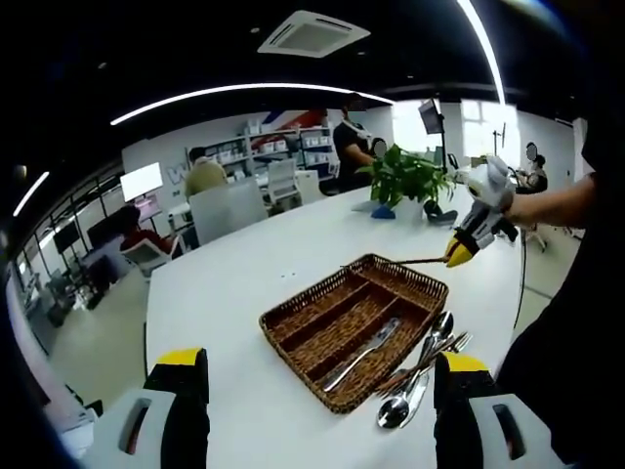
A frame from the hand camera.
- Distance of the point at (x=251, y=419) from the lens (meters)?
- around 0.247 meters
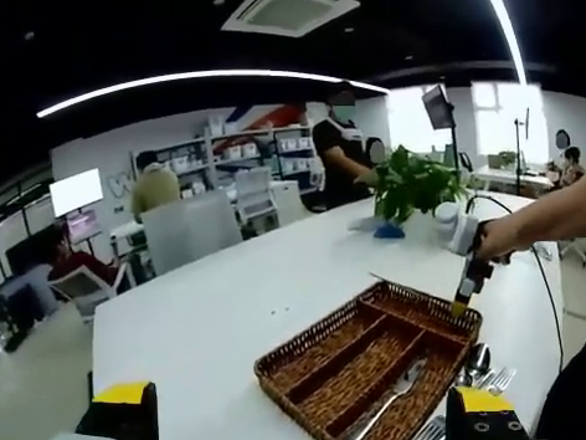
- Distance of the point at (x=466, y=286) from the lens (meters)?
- around 0.341 meters
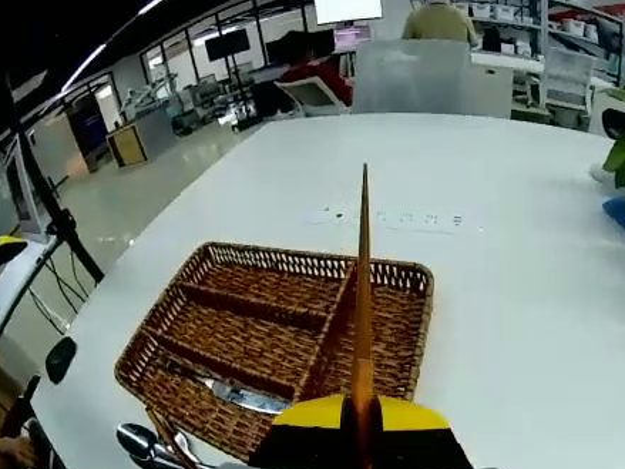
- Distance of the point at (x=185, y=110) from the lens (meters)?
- around 5.113 meters
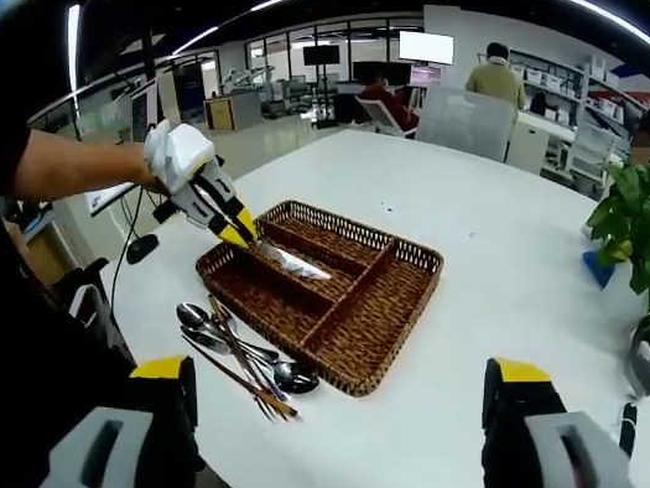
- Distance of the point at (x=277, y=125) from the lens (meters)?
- around 4.678 meters
